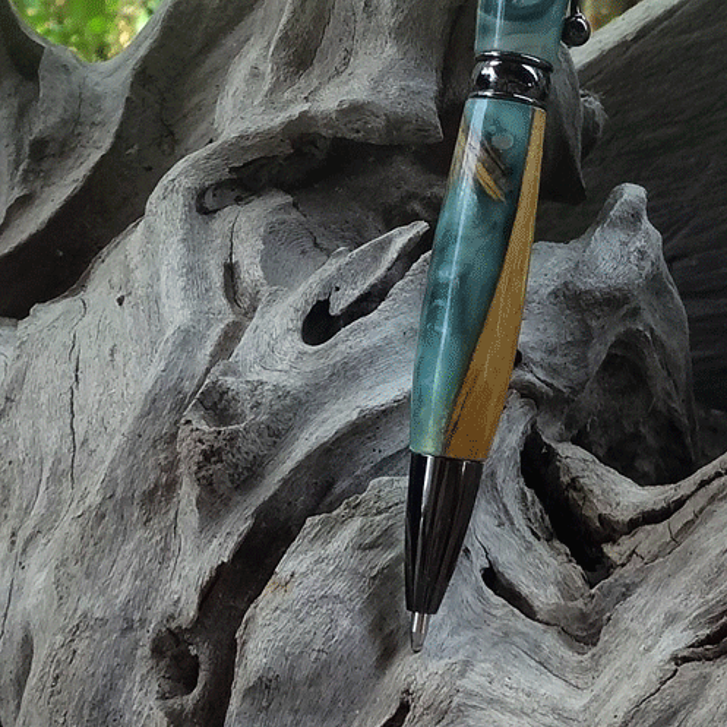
For my lab report, what is the width of the pen barrel at (479, 280), in mm? Just the number. Answer: 13
Need to know how long the gold wood inlay at (499, 325) is before moving on. Report lengths in mm. Just the number. Answer: 45
Check the length of the pen barrel at (479, 280). Report lengths in mm. Just the number. Answer: 47
